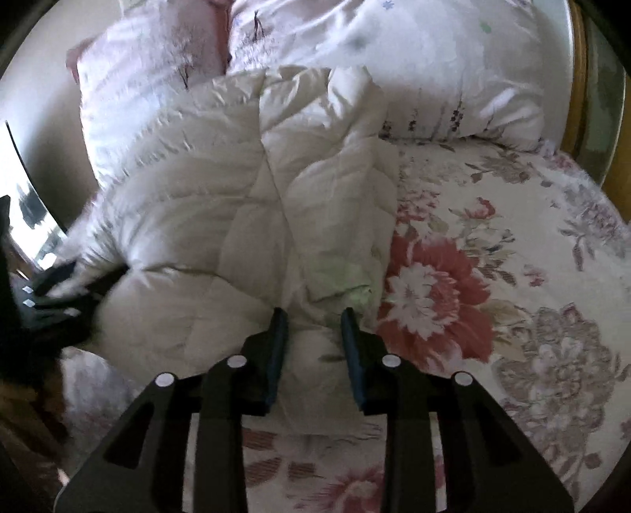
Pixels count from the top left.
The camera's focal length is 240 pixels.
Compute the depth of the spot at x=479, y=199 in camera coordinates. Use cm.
about 20.7 cm
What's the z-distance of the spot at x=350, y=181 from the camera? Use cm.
about 13.8 cm
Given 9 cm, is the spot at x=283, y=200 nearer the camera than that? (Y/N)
N
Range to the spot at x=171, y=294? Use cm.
about 10.8 cm
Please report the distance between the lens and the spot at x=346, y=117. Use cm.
about 15.4 cm
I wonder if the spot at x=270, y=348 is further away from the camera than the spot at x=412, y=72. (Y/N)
N
